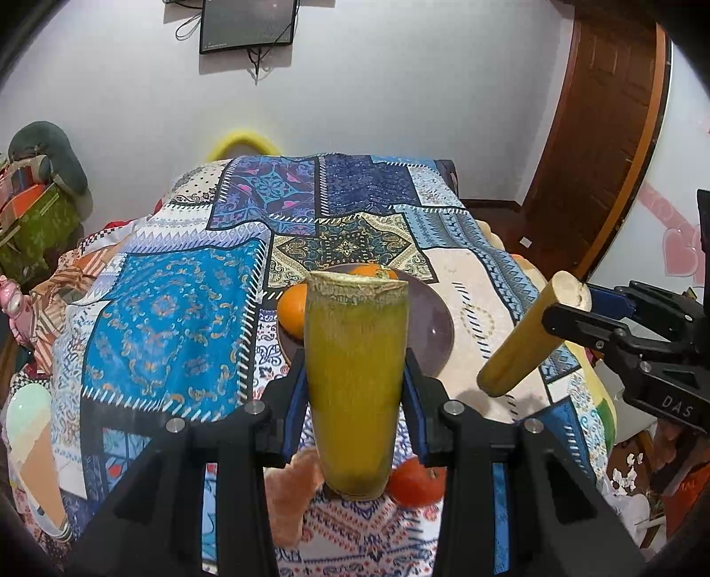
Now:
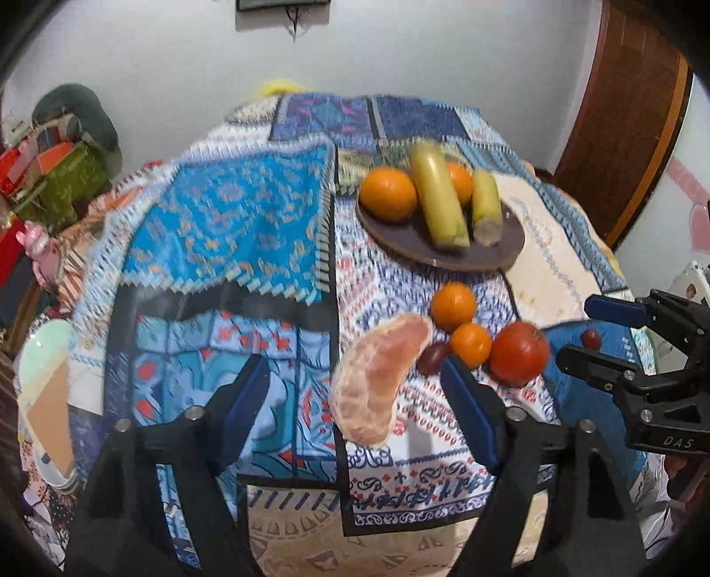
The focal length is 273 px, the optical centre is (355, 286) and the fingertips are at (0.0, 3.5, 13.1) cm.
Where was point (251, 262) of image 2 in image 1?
[182, 392]
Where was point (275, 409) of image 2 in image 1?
[211, 516]
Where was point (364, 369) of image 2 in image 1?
[272, 497]
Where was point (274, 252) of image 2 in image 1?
[203, 376]
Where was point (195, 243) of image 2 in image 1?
[136, 364]
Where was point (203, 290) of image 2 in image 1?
[147, 410]
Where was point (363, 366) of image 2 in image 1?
[271, 494]
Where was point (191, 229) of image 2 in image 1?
[132, 349]
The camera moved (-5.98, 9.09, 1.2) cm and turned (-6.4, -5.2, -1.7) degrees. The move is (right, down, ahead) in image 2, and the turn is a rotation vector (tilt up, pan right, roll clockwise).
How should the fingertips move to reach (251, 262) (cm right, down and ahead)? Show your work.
In image 1: (182, 392)
Lens distortion: too large to triangulate
Depth by eye ~ 21.6 cm
Right of the camera ~ -8.7 cm
Down from the camera ~ -2.0 cm
From the fingertips = (right, down, depth) - fingertips = (-8.7, -2.0, 21.6) - (0.0, 3.5, 13.1) = (-8.7, -5.5, 8.5) cm
Between the fingers? no
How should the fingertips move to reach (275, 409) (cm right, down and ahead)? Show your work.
In image 1: (211, 516)
Lens distortion: too large to triangulate
Depth by eye ~ 16.0 cm
Right of the camera ~ -5.3 cm
Down from the camera ~ 8.1 cm
From the fingertips = (right, down, depth) - fingertips = (-5.3, 8.1, 16.0) - (0.0, 3.5, 13.1) = (-5.3, 4.6, 2.9) cm
Between the fingers? no
